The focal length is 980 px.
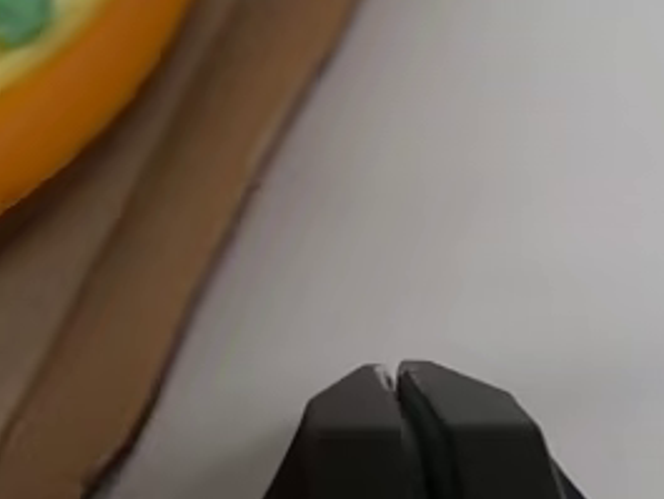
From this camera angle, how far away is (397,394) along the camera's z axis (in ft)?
0.30

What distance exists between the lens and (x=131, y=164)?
0.465 feet

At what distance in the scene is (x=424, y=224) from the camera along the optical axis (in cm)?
15.2

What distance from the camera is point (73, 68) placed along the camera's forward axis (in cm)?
12.3

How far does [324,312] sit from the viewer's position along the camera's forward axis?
14.1 cm

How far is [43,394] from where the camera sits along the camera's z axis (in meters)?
0.12

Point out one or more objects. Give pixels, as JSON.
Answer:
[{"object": "box wall", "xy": [149, 327]}]

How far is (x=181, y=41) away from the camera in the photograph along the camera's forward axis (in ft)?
0.49

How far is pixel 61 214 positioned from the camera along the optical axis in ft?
0.44
